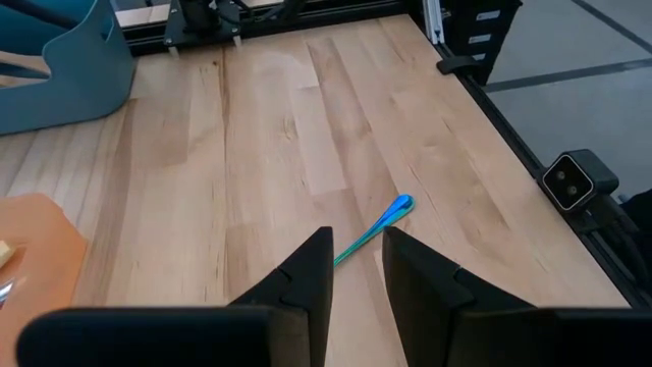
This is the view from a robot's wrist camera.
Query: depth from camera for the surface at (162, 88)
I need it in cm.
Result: 49.5cm
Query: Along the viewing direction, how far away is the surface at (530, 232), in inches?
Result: 12.7in
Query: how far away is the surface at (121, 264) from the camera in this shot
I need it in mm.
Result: 322mm
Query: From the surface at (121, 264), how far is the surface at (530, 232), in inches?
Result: 15.9in
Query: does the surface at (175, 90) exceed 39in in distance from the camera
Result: No
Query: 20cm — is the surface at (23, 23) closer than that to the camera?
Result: No
